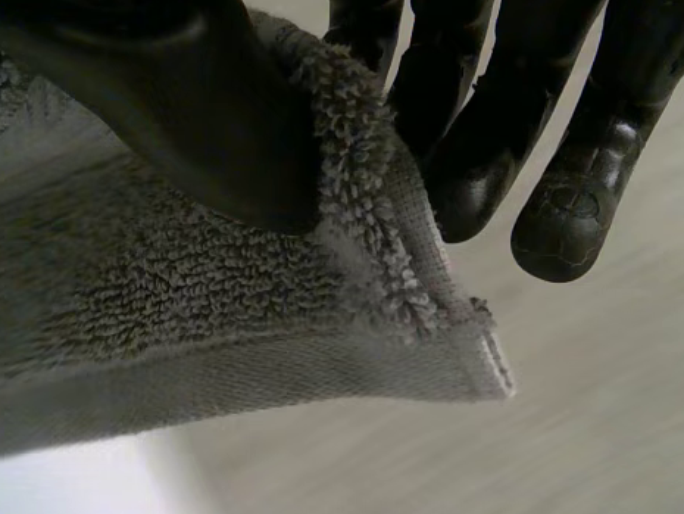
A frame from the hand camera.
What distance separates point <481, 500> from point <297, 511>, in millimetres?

about 183mm

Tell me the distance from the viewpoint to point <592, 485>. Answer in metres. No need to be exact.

about 0.53m

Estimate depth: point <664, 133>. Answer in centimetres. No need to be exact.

about 58cm

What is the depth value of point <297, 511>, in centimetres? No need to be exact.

about 57cm

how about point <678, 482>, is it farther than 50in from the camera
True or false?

false

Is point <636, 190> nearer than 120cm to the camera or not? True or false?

true

